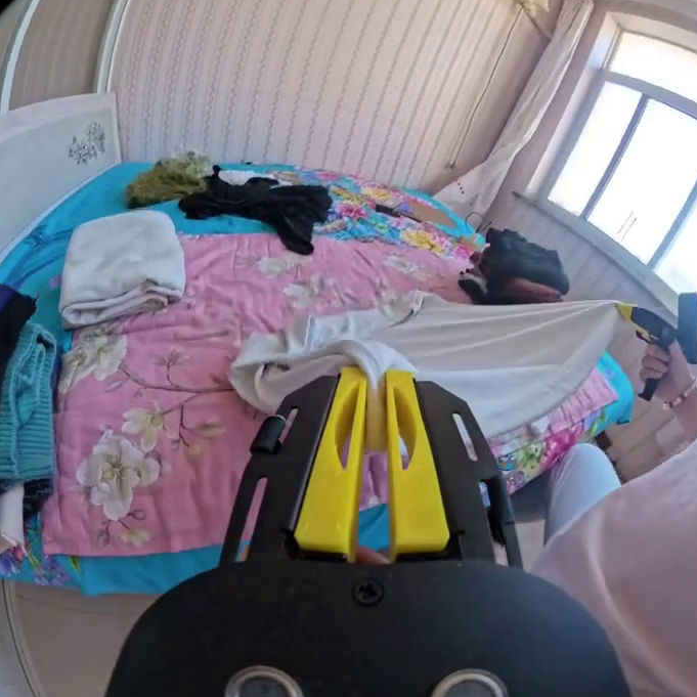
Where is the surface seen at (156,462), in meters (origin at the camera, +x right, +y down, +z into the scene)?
(-0.271, 0.151, 0.333)

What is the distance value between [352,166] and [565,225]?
151.6 centimetres

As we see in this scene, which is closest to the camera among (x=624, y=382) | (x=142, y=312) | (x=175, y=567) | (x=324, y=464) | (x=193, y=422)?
(x=324, y=464)

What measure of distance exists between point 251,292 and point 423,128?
1893 mm

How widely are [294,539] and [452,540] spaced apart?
1.54 inches

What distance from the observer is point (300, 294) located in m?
0.686

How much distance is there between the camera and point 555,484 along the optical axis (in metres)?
0.526

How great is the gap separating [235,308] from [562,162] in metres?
2.391

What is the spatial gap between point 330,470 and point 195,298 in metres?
0.624

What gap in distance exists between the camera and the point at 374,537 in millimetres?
382

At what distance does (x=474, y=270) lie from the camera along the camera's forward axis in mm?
985

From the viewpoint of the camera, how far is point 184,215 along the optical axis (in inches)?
34.47

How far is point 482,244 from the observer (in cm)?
134.2

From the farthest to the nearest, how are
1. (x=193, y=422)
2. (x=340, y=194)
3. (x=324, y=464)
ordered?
(x=340, y=194) > (x=193, y=422) > (x=324, y=464)

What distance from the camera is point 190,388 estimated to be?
42.7 cm

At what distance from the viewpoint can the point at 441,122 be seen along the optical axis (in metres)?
1.632

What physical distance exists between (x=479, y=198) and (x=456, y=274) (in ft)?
4.665

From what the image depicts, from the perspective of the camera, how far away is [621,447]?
1195 millimetres

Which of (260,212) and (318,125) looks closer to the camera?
(260,212)

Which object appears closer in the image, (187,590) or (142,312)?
(187,590)

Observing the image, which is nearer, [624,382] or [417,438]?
[417,438]

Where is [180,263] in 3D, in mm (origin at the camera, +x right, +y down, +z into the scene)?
(-370, -187, 564)

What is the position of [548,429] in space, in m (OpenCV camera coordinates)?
(0.480, 0.192, 0.571)
